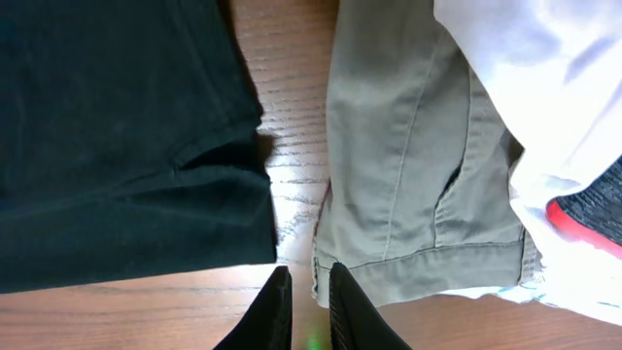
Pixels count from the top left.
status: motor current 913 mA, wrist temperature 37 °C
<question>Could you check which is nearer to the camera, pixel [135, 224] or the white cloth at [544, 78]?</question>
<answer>white cloth at [544, 78]</answer>
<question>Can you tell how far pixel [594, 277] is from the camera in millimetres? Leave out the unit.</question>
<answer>217</answer>
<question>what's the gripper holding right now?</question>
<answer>nothing</answer>
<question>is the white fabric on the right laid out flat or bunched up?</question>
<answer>it's bunched up and creased.</answer>
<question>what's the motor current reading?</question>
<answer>the motor current is 913 mA.</answer>
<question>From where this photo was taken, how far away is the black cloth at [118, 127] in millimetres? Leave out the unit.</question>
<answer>170</answer>
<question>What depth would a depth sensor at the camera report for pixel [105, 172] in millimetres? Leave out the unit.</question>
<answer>182</answer>
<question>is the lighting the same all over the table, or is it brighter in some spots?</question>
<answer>it's uneven, with a brighter, warmer patch near the bottom of the table.</answer>
